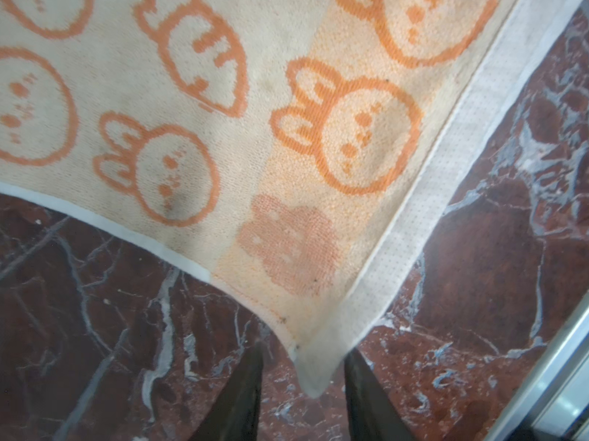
to reach the cloth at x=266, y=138 the gripper should move how much each direction in its frame
Give it in cm. A rough figure will do. Positive means right and up and forward.
-2, 7, 6
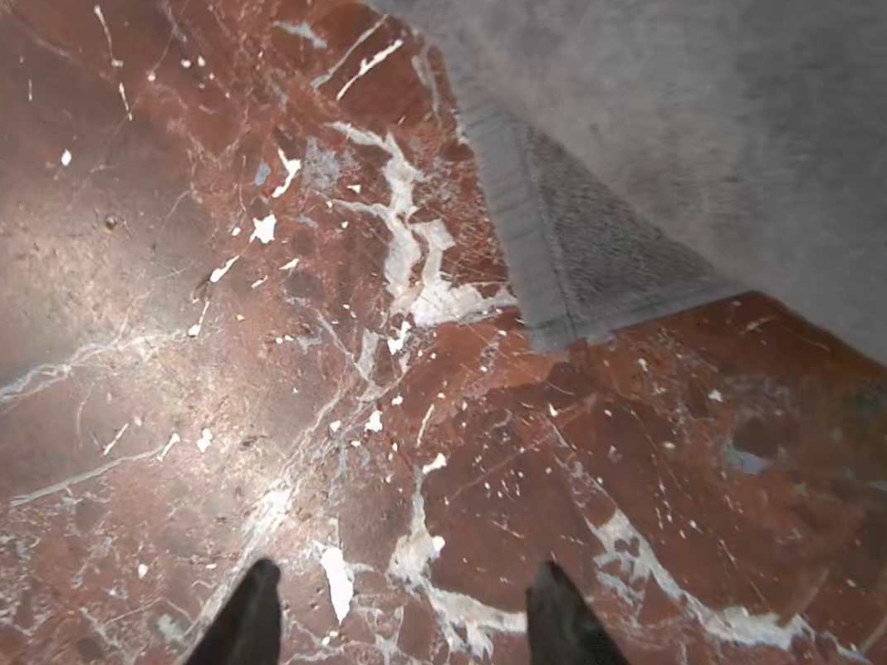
to reach the dark grey towel at x=752, y=9 the gripper should move how much each direction in its frame
Give it in cm. A rough figure will do. Count right and up and forward as positive.
7, 8, 6
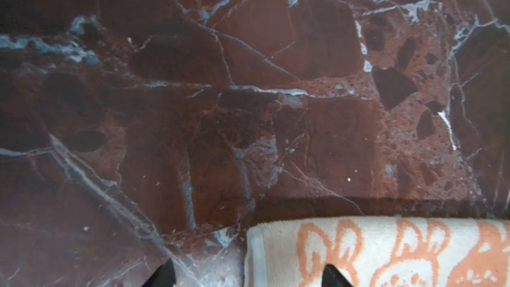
to reach the towel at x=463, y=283 the gripper should move how much each direction in its frame
Give it in cm. A rough figure will do. Count right and up and forward as positive.
14, -5, 3
